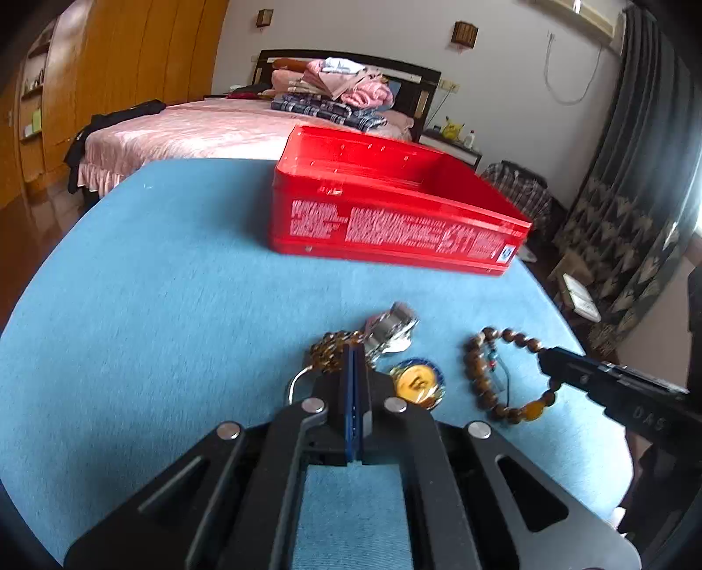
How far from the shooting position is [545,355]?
0.139 meters

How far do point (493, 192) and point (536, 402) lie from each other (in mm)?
251

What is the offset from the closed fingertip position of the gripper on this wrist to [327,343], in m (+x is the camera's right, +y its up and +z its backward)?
(-0.014, 0.005, -0.012)

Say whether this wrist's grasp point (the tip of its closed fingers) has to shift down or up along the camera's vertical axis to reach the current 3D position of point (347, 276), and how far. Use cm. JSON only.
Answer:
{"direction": "up", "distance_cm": 4.4}

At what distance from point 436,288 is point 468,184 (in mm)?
200

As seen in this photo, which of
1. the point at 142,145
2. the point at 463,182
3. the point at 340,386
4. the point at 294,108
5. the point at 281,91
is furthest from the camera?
the point at 281,91

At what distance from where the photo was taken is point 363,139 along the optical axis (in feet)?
1.151

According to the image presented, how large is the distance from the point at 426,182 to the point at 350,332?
33.9cm

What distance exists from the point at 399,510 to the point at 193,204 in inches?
12.37

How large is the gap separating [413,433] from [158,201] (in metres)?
0.325

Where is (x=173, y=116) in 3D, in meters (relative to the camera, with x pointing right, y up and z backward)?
(-0.878, 0.838, -0.900)

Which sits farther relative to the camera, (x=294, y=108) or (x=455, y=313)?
(x=294, y=108)

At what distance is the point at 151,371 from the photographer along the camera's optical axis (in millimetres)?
113

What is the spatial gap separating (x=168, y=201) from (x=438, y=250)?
29.0 centimetres

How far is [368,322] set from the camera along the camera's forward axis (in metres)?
0.168

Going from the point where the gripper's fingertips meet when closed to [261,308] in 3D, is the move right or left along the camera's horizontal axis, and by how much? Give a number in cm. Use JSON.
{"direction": "left", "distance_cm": 5.9}

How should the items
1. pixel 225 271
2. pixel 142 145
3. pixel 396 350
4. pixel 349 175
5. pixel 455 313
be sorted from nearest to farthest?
pixel 396 350 < pixel 225 271 < pixel 455 313 < pixel 349 175 < pixel 142 145

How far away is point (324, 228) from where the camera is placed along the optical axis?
0.200 m

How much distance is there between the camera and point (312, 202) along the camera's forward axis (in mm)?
184

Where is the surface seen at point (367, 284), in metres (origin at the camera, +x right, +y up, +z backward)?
(0.011, 0.003, -0.207)

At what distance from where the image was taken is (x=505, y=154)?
1.844 metres

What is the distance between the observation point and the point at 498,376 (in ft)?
0.535

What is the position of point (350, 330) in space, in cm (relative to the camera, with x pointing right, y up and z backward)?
(-0.1, -2.7, -17.0)

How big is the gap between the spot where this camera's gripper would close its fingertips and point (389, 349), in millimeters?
36

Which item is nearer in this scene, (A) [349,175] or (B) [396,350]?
(B) [396,350]

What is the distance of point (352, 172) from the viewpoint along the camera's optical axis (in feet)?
1.260

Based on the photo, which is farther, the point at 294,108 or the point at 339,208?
the point at 294,108
